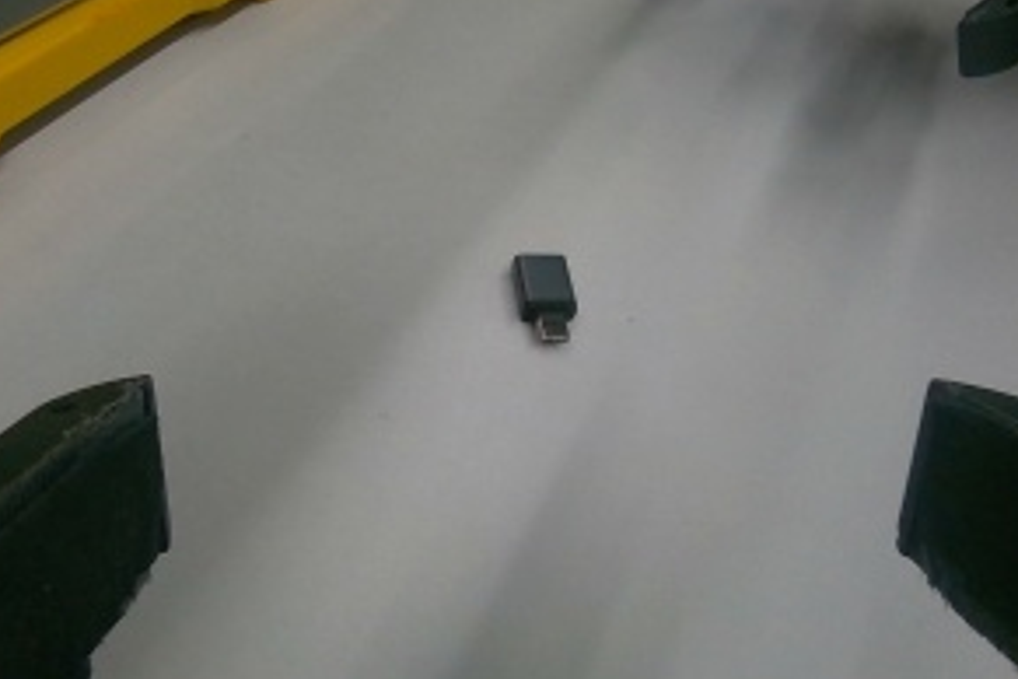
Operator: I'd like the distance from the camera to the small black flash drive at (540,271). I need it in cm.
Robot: 20.5
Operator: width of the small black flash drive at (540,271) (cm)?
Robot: 1.5
